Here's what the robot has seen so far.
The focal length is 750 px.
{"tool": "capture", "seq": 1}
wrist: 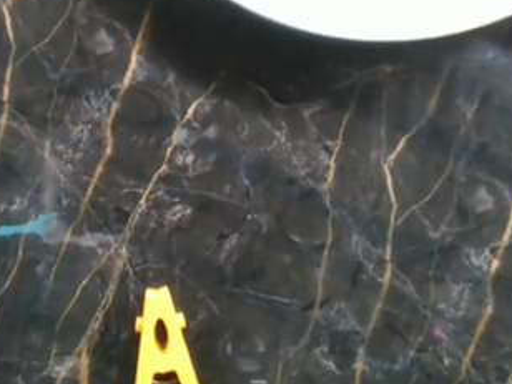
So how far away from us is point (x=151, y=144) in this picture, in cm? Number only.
26.9
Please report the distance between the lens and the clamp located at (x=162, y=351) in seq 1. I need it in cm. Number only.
26.1
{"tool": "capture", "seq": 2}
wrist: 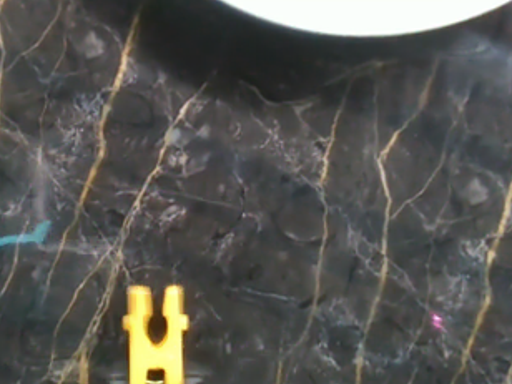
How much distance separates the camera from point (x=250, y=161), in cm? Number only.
27.4
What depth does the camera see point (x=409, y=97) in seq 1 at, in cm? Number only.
28.3
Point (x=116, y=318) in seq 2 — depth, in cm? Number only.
26.4
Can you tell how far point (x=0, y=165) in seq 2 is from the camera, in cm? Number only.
25.9
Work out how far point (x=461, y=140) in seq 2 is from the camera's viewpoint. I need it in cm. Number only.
28.6
